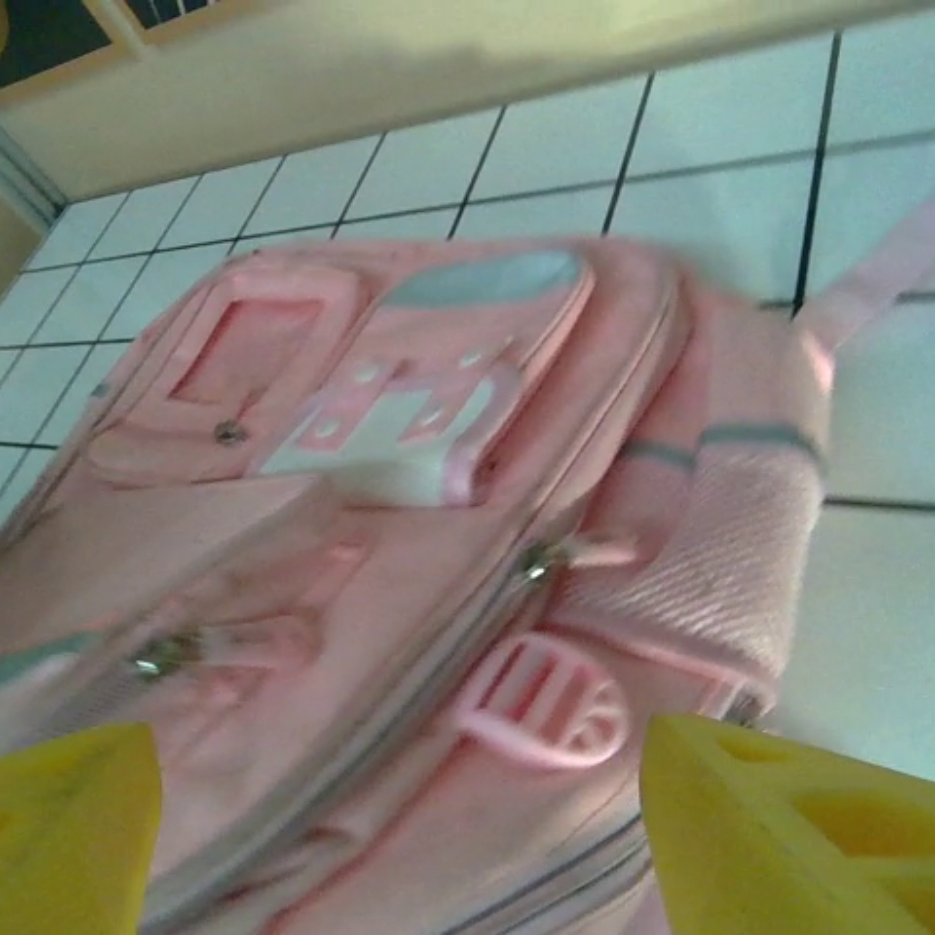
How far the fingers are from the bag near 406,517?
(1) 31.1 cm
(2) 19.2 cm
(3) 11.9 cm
(2)
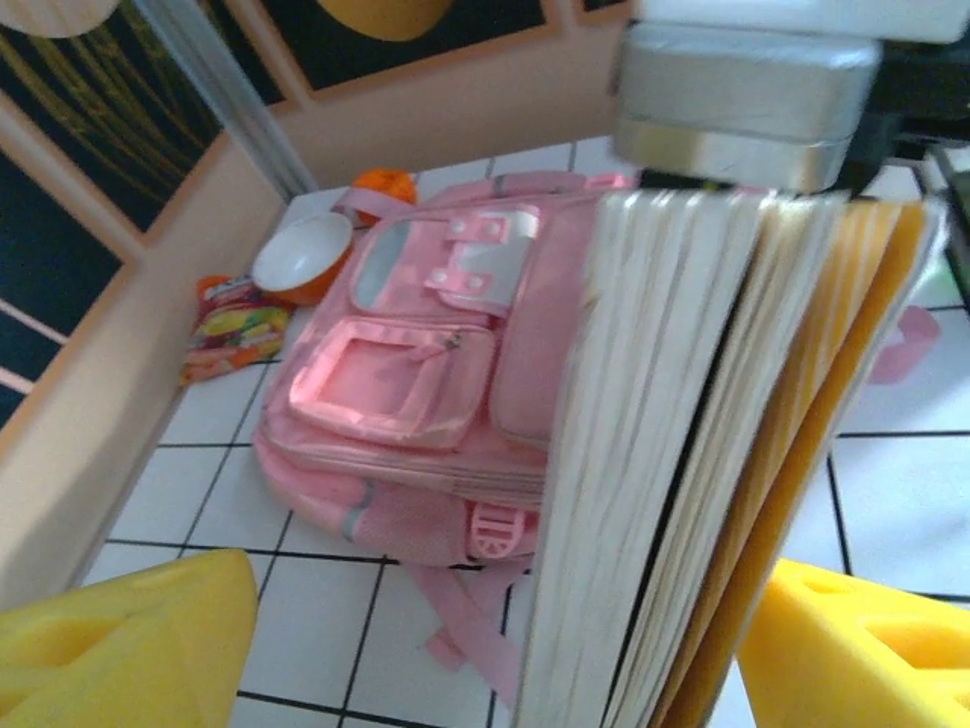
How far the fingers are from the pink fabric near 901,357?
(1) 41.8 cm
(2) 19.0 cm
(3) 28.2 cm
(1)
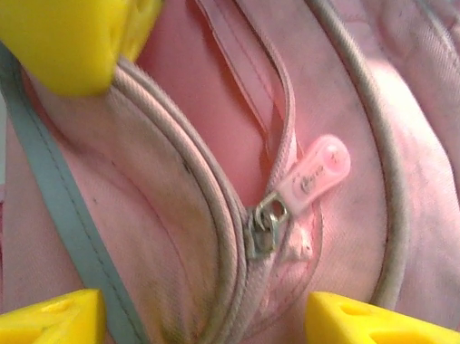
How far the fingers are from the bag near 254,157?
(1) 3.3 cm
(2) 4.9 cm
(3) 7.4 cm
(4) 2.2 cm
(2)
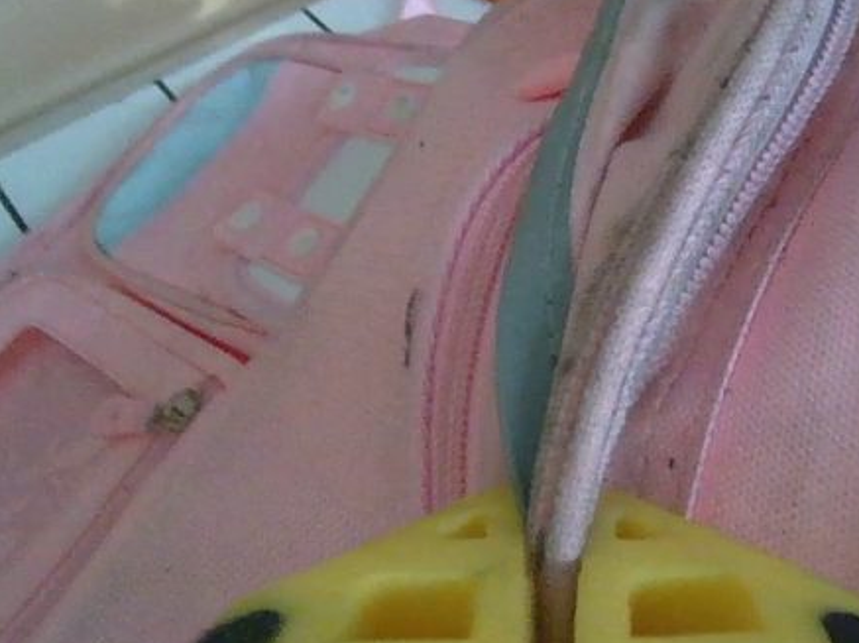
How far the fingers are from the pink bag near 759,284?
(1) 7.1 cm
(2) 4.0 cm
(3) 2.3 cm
(2)
